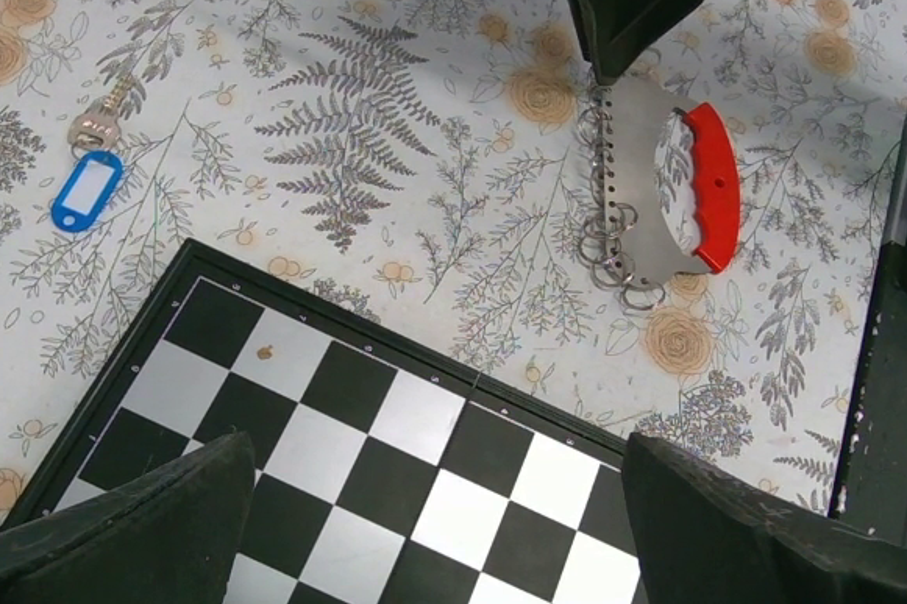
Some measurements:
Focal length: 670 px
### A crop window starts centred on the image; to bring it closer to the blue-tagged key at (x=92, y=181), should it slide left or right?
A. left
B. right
A

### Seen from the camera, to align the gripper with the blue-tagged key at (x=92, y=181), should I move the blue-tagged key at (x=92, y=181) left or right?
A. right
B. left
A

